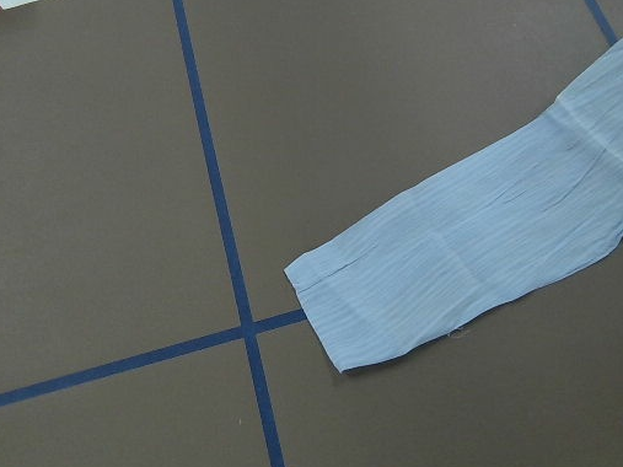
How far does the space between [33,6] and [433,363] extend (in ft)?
1.766

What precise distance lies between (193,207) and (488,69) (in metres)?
0.305

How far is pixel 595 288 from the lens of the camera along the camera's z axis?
45.8 cm

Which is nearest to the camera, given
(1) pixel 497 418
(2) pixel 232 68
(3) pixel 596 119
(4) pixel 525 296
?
(1) pixel 497 418

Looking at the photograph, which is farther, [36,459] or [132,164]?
[132,164]

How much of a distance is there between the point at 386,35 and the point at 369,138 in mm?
117

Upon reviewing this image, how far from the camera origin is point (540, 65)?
53.0cm

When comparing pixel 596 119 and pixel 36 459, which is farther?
pixel 596 119

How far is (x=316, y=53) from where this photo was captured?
556mm

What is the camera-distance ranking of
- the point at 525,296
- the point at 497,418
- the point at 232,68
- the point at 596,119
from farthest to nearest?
the point at 232,68 → the point at 596,119 → the point at 525,296 → the point at 497,418

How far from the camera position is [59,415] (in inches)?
18.26

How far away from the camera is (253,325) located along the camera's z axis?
0.473 metres

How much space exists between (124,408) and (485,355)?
28.7 cm

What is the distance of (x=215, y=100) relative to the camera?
0.548 m

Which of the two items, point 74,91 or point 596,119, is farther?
point 74,91

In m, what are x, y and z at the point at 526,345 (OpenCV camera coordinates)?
(0.170, 0.089, 0.448)

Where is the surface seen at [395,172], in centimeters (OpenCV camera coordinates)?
(7.5, -5.4, 50.7)

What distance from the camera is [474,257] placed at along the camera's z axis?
18.62 inches

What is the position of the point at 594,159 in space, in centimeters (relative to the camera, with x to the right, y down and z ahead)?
(25.0, -6.6, 49.3)

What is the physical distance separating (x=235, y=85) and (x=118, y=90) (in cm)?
11.4

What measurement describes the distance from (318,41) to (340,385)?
329 millimetres

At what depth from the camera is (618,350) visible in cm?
44.0

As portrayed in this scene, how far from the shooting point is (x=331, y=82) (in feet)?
1.783
